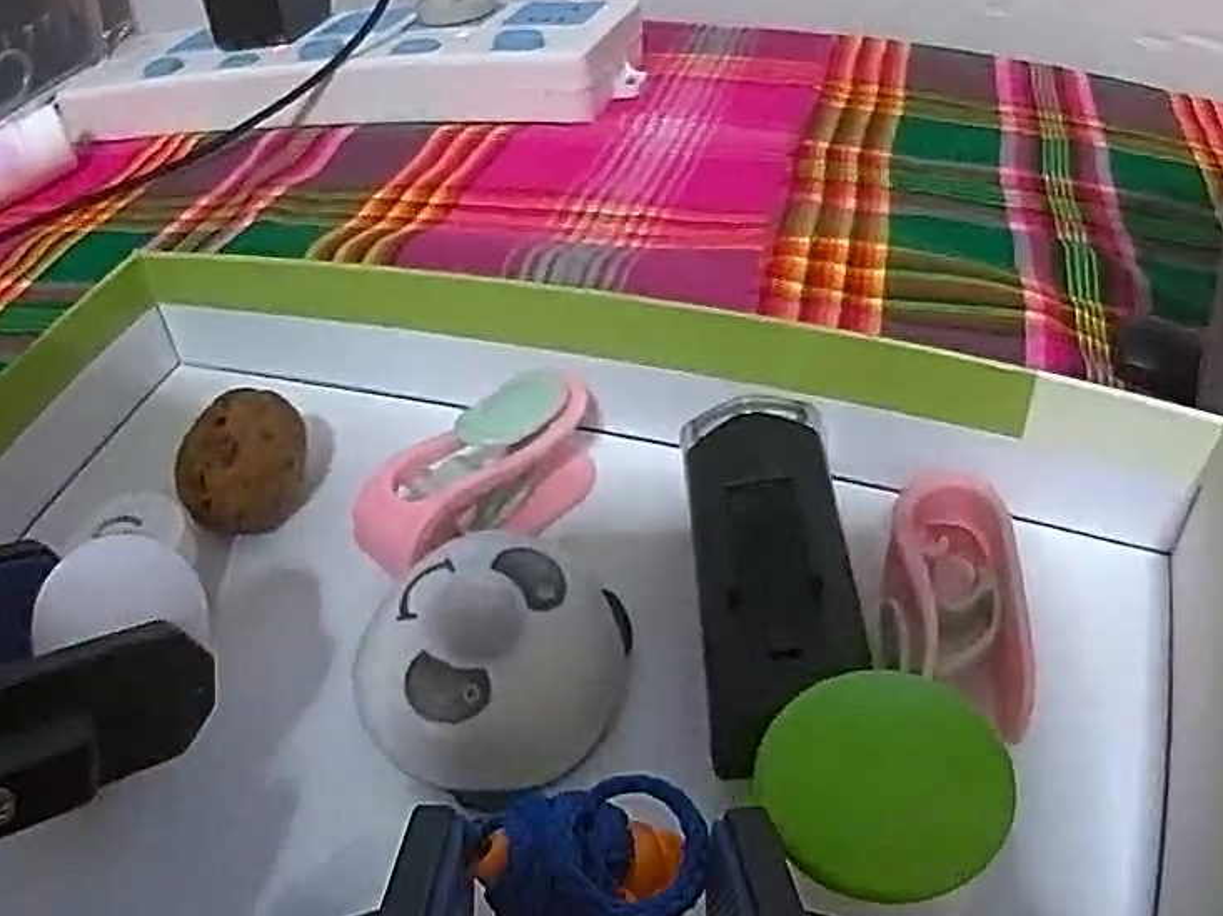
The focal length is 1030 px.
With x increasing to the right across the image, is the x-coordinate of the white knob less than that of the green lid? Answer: yes
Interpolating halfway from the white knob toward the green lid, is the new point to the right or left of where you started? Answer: right
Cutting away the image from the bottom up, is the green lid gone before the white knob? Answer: yes
